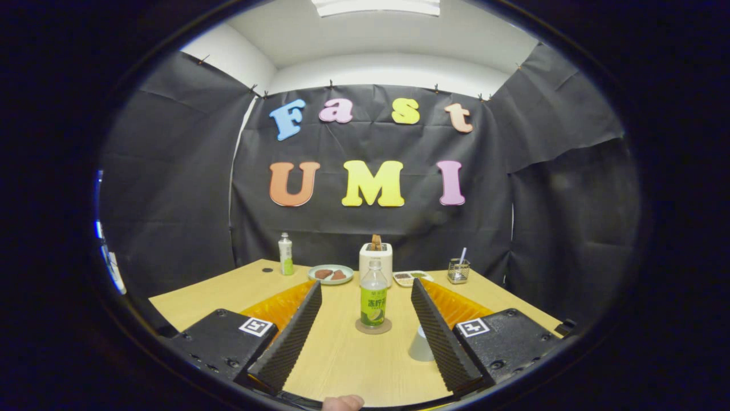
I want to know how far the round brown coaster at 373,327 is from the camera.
Depth: 35.7 cm.
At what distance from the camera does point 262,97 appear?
Its depth is about 93.5 cm.
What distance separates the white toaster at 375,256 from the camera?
Approximately 62.9 cm.
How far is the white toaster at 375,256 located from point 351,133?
77.8 cm
